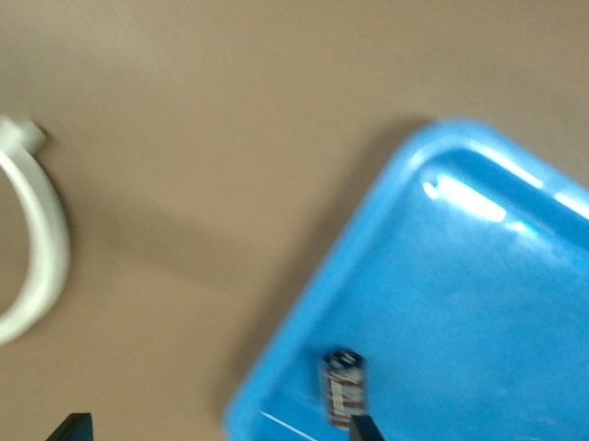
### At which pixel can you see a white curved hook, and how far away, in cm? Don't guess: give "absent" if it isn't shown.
(47, 274), 28.7 cm

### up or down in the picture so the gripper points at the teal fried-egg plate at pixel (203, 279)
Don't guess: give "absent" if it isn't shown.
absent

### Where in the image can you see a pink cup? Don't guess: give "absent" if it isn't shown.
absent

